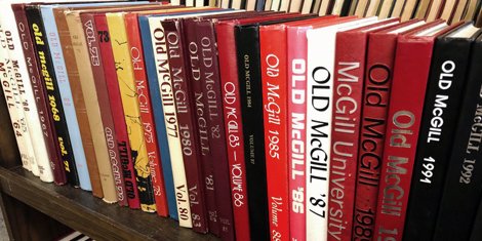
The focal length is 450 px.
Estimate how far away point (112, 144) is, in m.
0.736
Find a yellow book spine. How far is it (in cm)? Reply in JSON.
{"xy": [171, 120], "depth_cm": 65.5}
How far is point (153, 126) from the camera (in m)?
0.683
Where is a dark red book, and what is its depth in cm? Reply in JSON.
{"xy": [185, 118], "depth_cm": 63.8}
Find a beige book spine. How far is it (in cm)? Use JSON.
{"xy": [91, 106], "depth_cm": 72.6}
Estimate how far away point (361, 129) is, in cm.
52.3
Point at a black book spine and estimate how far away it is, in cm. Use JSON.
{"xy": [52, 91], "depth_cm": 76.6}
